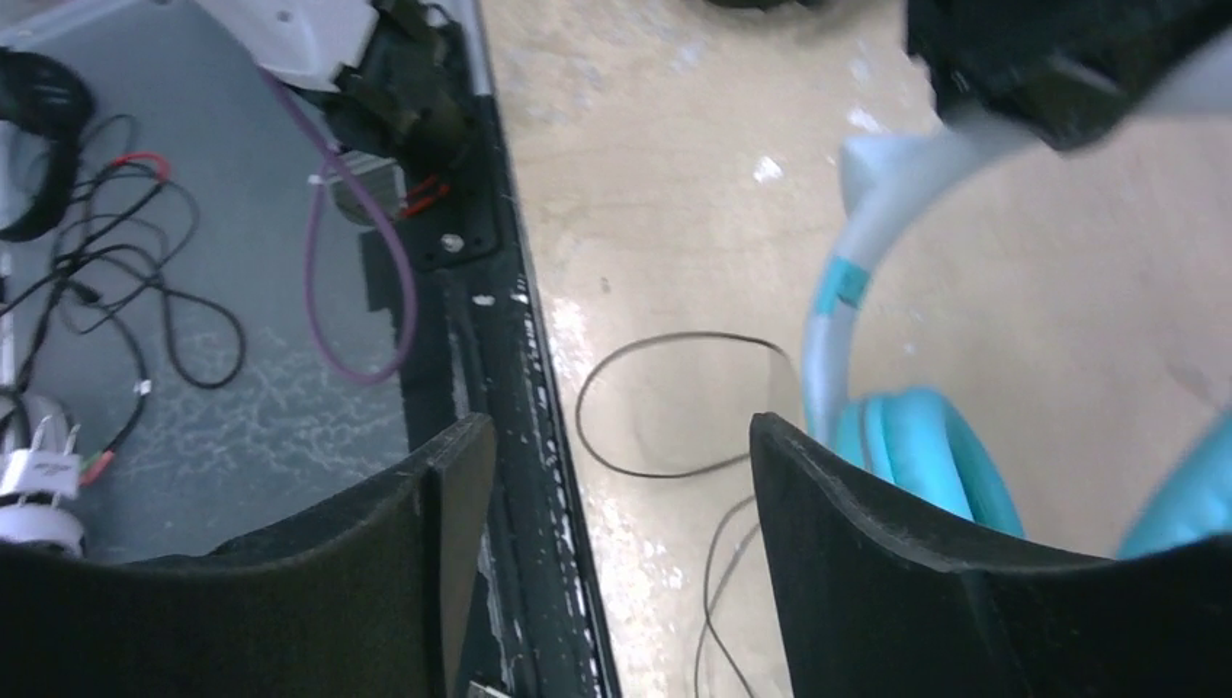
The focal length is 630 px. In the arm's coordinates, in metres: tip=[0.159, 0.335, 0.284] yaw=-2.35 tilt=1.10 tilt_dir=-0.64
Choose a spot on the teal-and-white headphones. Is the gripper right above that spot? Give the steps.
Teal-and-white headphones: pixel (895, 432)
Where the gripper would land: (733, 456)
Gap right in the image: about 0.070 m
Gap up in the image: about 0.000 m
Image right, in the arm's axes = (cos(yaw), sin(yaw)) = (cos(-2.35), sin(-2.35)) = (-0.703, -0.711)
Image up, in the arm's axes = (-sin(yaw), cos(yaw)) = (0.711, -0.703)
Move = gap right * image right + gap up * image up = 0.070 * (-0.703, -0.711) + 0.000 * (0.711, -0.703) = (-0.049, -0.050) m
Goal = tip + move = (0.159, 0.335) + (-0.049, -0.050) = (0.110, 0.285) m
Distance to move = sqrt((-0.049)^2 + (-0.050)^2) = 0.070 m
Lined up (within 0.02 m)? 0.070 >= 0.02, so no
